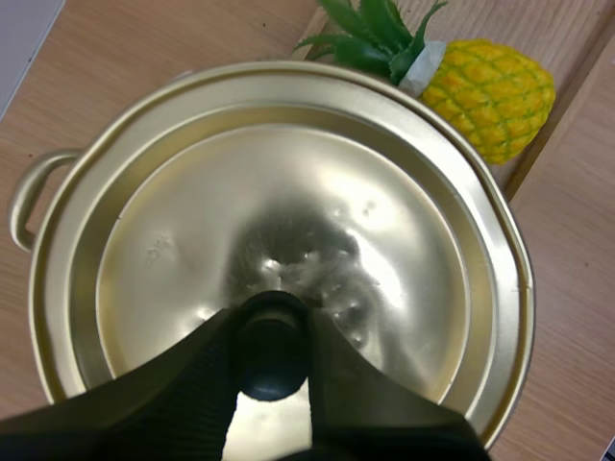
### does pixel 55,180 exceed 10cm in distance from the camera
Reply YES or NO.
YES

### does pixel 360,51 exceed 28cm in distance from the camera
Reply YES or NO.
NO

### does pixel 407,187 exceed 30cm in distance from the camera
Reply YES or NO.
NO

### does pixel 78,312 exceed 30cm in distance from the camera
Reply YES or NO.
NO

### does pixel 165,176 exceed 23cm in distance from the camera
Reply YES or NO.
NO

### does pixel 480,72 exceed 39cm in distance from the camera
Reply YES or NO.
NO

